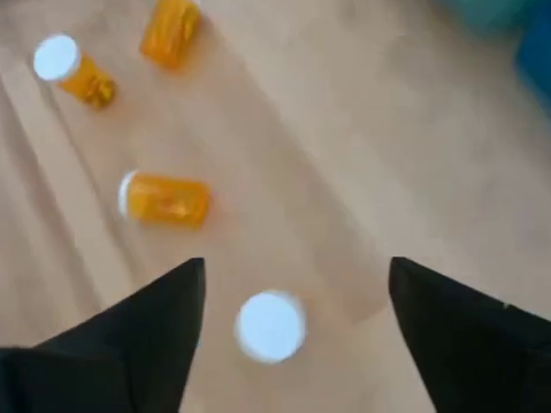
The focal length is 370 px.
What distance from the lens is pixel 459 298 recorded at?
0.255 ft

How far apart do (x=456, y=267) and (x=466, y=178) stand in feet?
0.237

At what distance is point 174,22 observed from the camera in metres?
0.350

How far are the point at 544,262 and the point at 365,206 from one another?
0.136 m

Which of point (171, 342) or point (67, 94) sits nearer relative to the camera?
point (171, 342)

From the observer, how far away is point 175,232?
1.111 feet

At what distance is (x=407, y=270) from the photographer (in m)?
0.095

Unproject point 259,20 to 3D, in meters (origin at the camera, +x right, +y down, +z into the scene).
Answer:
(-0.016, -0.186, 0.370)

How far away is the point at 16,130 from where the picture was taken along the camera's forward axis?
1.300 ft

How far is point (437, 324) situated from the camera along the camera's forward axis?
82 millimetres

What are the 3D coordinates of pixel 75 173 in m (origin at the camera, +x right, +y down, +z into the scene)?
(-0.206, -0.034, 0.371)

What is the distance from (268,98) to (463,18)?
177 millimetres

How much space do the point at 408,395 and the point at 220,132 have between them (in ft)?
0.888

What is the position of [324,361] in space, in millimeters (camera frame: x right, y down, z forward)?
(39, 123, 295)

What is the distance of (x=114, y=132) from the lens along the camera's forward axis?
373 mm

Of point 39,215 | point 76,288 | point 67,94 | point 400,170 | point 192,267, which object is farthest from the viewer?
point 67,94

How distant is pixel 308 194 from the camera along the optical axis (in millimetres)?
325

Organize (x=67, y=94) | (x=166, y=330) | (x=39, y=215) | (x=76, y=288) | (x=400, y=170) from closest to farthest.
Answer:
(x=166, y=330), (x=400, y=170), (x=76, y=288), (x=39, y=215), (x=67, y=94)

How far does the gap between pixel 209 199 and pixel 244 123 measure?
3.10 inches

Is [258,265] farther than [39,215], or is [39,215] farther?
[39,215]

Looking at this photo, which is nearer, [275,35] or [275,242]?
[275,242]

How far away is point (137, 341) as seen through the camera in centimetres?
6.1

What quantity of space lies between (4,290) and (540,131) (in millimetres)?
508
